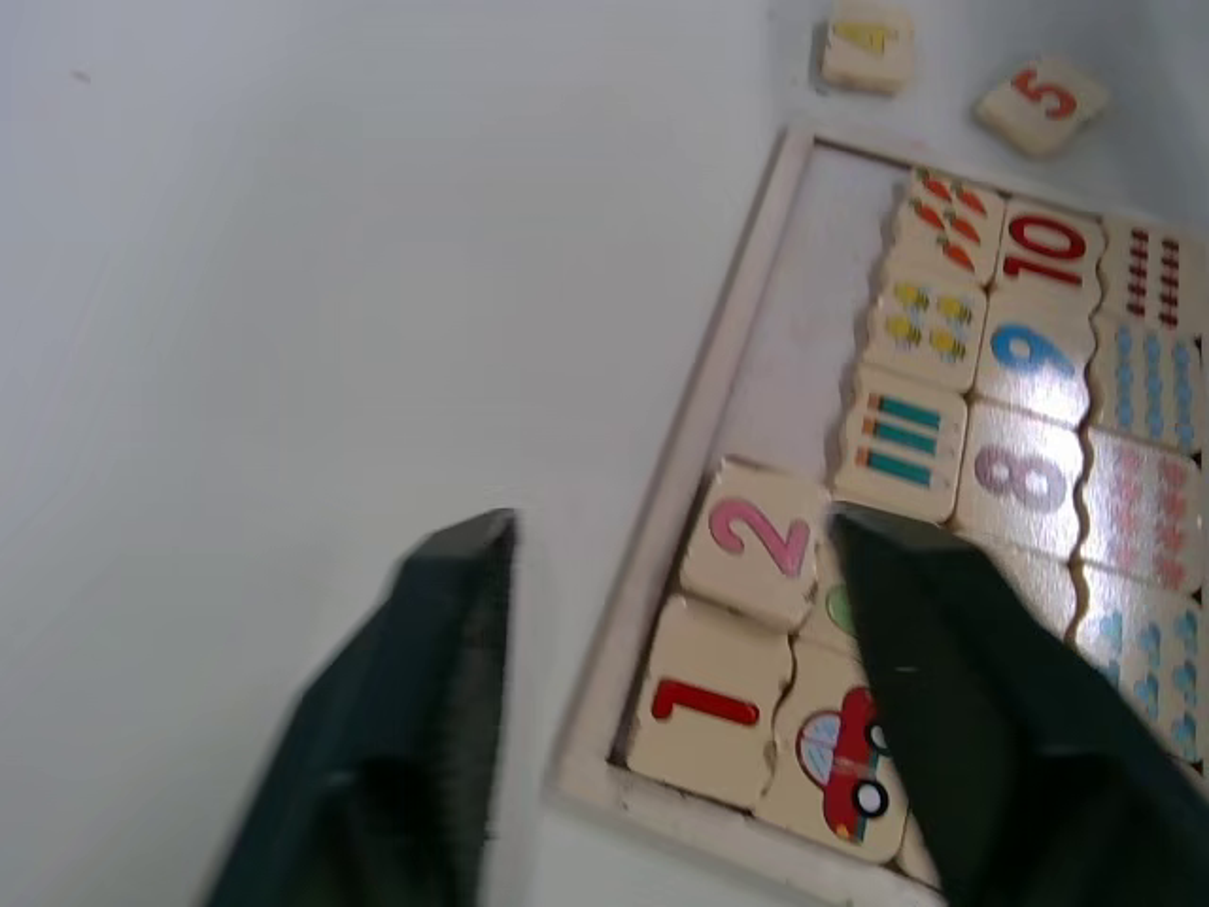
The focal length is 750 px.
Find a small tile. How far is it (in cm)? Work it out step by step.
Pixel: (720, 671)
Endpoints: (689, 791), (737, 616)
Size in the image = sqrt((737 - 689)^2 + (791 - 616)^2) = 181 px
Physical size ≈ 3.5 cm
Distance = focal length * physical size / size in the image = 750 * 3.5 / 181 = 14.5 cm
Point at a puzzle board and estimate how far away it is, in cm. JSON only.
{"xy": [1002, 407], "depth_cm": 17.9}
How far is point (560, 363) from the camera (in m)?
0.183
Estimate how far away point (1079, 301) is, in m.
0.195
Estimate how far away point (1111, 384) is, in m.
0.184
